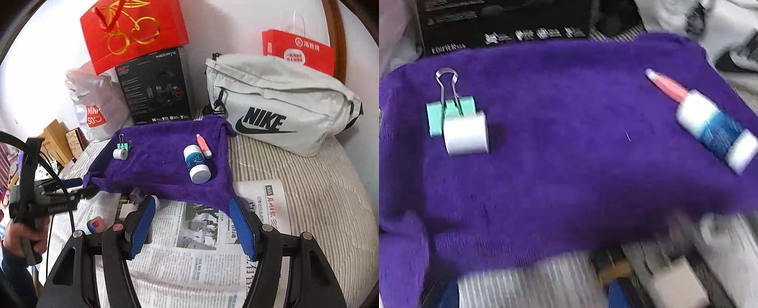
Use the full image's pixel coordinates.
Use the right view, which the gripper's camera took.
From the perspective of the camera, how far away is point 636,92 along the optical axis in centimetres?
31.6

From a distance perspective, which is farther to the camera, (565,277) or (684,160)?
(684,160)

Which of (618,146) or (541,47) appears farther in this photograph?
(541,47)

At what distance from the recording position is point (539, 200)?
211mm

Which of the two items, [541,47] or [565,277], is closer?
[565,277]

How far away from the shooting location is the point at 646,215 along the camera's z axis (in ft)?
0.582

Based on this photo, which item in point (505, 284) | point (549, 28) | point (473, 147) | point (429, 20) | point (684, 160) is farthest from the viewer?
point (549, 28)

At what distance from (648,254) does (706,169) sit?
0.335ft

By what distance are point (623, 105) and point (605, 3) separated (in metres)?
0.237

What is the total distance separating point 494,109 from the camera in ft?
0.902

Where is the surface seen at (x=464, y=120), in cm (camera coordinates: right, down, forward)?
(-7.7, -2.7, 22.3)

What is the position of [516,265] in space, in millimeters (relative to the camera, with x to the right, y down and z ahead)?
(-30, 66, 172)

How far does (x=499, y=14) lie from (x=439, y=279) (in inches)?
11.52

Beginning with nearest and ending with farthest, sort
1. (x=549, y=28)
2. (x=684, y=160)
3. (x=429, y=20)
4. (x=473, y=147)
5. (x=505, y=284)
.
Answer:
1. (x=505, y=284)
2. (x=473, y=147)
3. (x=684, y=160)
4. (x=429, y=20)
5. (x=549, y=28)

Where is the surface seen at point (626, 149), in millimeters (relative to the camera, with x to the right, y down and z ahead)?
(48, -4, 254)

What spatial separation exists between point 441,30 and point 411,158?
18.0 cm

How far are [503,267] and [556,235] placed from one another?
3.9 cm

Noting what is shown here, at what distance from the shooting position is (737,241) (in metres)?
0.209

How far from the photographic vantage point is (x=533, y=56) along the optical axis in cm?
30.4

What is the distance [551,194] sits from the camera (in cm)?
21.6

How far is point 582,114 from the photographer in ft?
0.920

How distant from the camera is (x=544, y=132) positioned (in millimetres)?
259

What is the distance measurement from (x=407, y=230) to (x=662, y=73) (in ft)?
1.001
